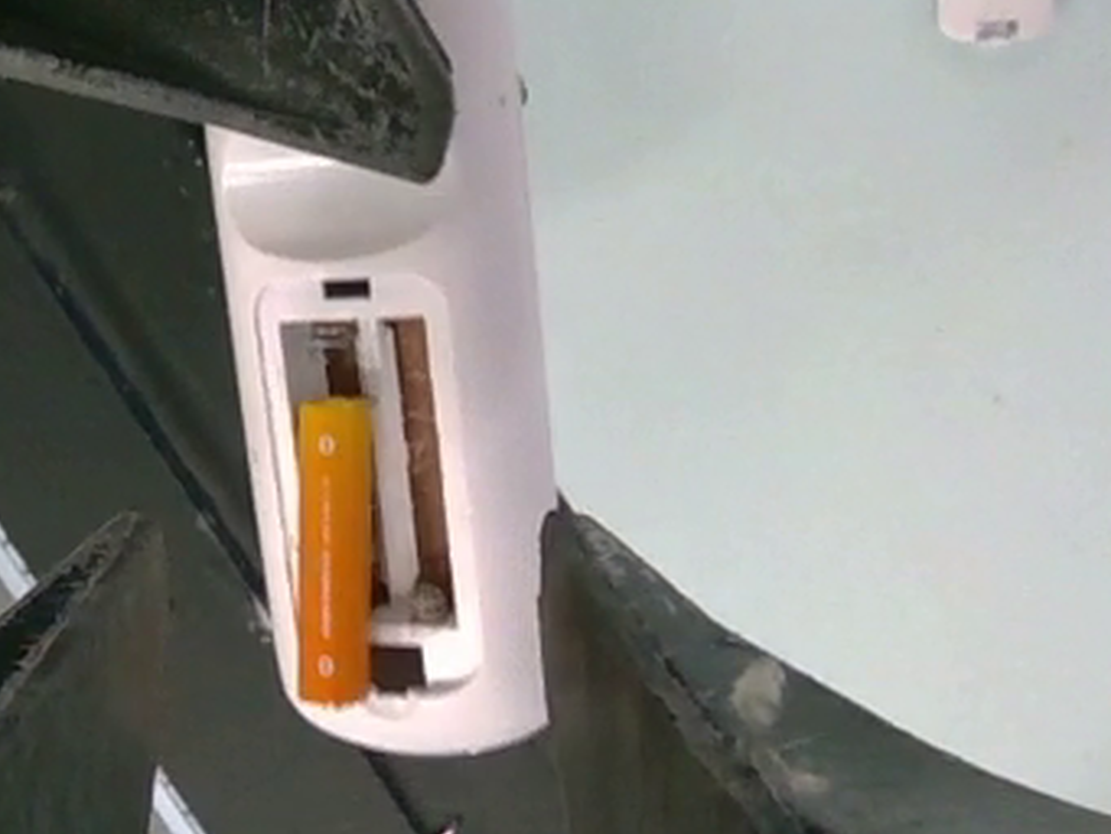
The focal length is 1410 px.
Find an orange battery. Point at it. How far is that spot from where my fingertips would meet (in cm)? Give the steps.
Where the fingertips would meet: pixel (351, 542), depth ≈ 14.9 cm
Orange battery: pixel (340, 415), depth ≈ 19.3 cm
Ahead = object depth - fingertip depth = 19.3 - 14.9 = 4.4 cm
Right of the fingertips ≈ -0.2 cm
Down from the fingertips ≈ -1.2 cm
Total distance = √(ahead² + right² + down²) = √(4.4² + (-0.2)² + (-1.2)²) = 4.6 cm
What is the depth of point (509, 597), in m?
0.200
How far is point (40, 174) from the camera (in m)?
0.415
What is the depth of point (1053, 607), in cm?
36.7
